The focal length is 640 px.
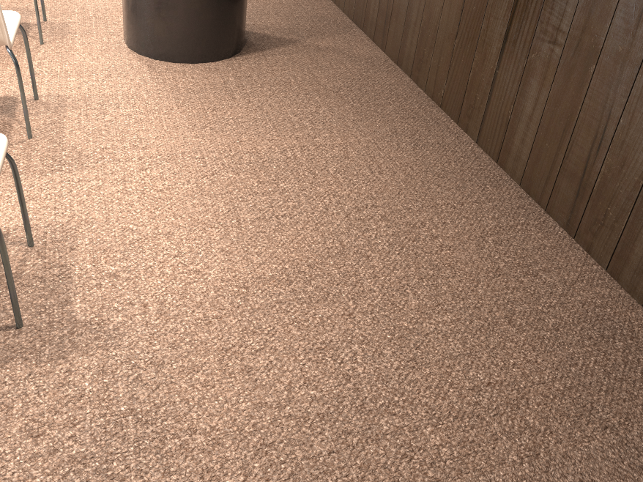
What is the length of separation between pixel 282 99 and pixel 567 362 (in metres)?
2.12

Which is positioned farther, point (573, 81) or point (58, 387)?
point (573, 81)

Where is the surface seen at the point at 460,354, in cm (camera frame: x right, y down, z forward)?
(48, 38, 229)

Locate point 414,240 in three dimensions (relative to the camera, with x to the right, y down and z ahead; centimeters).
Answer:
(40, 0, 276)

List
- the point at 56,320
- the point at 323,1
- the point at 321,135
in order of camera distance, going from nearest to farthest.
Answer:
the point at 56,320, the point at 321,135, the point at 323,1

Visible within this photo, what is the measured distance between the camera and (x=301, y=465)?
1902 millimetres

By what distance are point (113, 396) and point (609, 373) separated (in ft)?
5.37

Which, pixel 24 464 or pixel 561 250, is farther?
pixel 561 250

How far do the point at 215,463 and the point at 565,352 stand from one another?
126cm

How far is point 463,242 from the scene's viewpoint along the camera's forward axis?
9.14ft

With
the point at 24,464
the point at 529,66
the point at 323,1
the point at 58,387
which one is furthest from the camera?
the point at 323,1

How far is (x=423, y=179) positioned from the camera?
3.15 meters

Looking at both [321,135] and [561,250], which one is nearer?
[561,250]

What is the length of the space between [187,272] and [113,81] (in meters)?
1.69

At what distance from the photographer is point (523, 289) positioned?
8.50ft

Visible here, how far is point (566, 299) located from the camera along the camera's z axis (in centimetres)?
257

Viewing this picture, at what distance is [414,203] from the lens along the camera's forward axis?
2980mm

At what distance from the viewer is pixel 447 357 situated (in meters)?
2.27

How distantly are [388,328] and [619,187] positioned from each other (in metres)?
1.13

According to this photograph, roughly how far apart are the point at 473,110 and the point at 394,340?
1.69 m

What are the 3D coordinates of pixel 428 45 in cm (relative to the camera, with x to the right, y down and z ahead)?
(66, -121, 385)

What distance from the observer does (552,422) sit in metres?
2.11

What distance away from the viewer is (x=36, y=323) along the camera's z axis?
2.18 metres
